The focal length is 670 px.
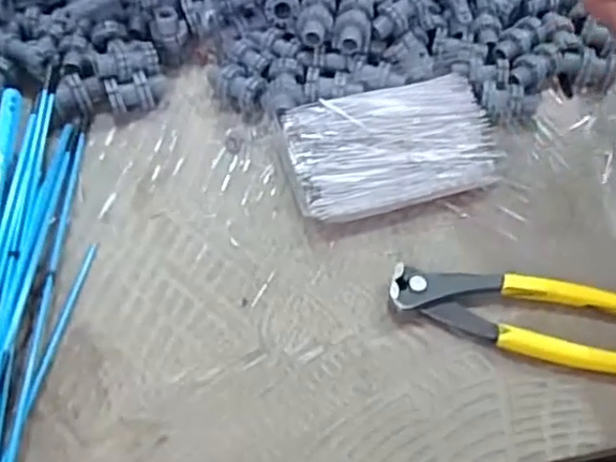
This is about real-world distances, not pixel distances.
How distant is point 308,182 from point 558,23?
0.227m

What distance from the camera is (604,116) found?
45.1cm

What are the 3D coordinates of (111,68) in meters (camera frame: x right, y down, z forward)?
(-0.123, -0.103, 0.431)

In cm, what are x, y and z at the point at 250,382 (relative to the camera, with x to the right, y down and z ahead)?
(-3.0, 8.0, 35.4)

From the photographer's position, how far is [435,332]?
0.367m

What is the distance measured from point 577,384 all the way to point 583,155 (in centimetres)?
15.9

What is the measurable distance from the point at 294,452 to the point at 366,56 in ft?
0.871

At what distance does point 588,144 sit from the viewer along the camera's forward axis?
1.435 feet

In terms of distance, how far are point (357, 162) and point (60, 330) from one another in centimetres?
19.2

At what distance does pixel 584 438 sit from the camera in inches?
13.18

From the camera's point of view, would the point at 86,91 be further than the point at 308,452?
Yes

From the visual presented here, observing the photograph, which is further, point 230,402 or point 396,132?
point 396,132

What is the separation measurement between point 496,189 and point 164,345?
222 millimetres

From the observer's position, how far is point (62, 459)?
0.329 meters

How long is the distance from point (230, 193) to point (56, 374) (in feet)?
0.471

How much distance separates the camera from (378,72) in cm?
43.9

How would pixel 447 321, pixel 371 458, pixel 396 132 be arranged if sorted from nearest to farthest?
1. pixel 371 458
2. pixel 447 321
3. pixel 396 132

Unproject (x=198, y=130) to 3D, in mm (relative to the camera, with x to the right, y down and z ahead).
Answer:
(-71, -66, 444)

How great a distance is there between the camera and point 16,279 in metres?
0.372

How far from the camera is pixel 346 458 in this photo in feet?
1.088

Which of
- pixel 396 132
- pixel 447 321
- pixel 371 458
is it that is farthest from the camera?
pixel 396 132

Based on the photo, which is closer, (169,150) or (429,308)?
(429,308)

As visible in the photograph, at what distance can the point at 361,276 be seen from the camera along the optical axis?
386mm
